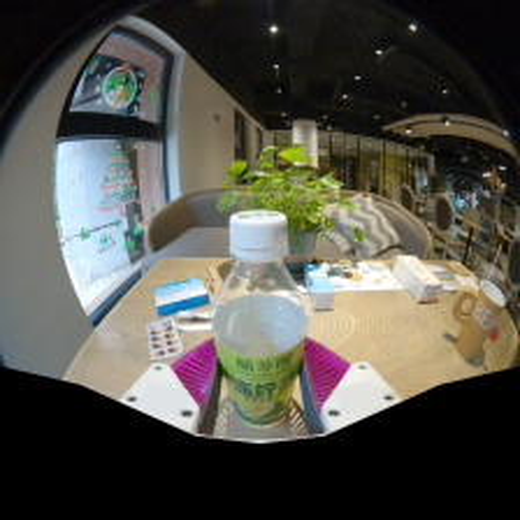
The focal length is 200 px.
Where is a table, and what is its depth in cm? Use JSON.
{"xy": [395, 340], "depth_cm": 26.7}
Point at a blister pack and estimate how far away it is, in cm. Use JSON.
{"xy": [163, 340], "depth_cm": 28.6}
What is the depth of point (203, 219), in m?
1.439
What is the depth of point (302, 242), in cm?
43.2
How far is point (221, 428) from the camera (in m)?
0.161
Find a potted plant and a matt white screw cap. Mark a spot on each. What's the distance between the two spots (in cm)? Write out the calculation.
Potted plant: pixel (289, 186), depth: about 40.6 cm
Matt white screw cap: pixel (258, 233), depth: about 8.8 cm
Difference across the image: about 15.2 cm
Depth difference = 40.6 - 8.8 = 31.8 cm
Straight-line distance = sqrt(difference across the image^2 + depth difference^2) = sqrt(15.2^2 + 31.8^2) = 35.2 cm
